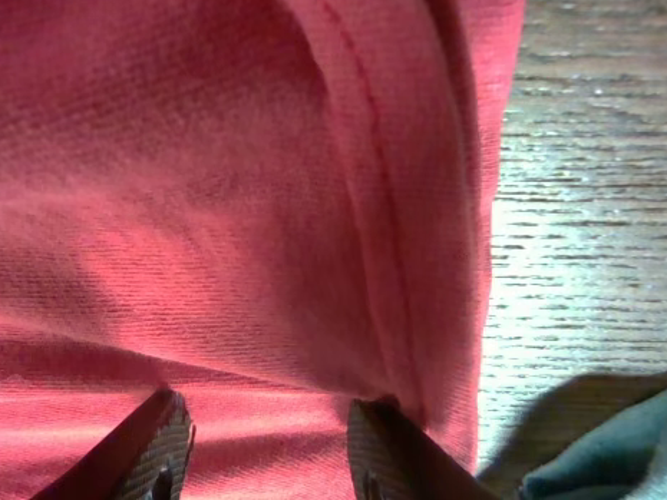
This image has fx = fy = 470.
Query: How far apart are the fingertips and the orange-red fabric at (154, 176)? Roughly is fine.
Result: 55 mm
